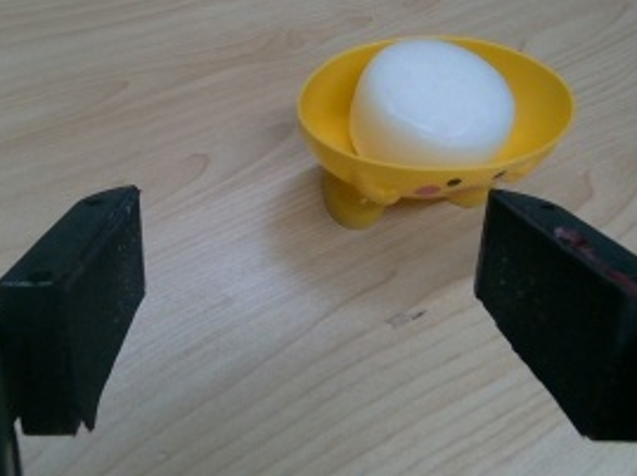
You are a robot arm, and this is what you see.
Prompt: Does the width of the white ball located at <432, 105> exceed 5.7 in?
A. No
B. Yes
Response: A

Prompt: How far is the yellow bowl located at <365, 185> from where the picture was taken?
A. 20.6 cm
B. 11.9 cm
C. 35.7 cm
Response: A

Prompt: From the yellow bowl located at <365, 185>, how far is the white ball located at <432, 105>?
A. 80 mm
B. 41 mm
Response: B

